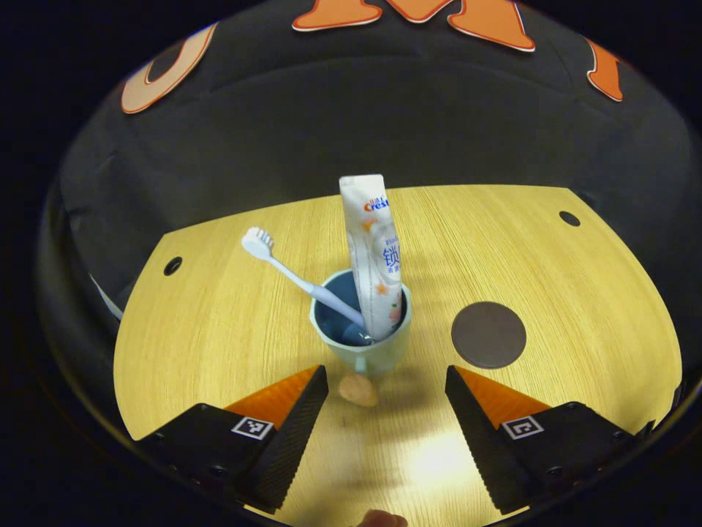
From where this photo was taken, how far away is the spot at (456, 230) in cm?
Close to 36.5 centimeters.
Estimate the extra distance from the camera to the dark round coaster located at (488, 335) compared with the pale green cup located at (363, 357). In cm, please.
Approximately 6.2 centimeters.
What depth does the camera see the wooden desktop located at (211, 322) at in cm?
The depth is 30.7 centimeters.
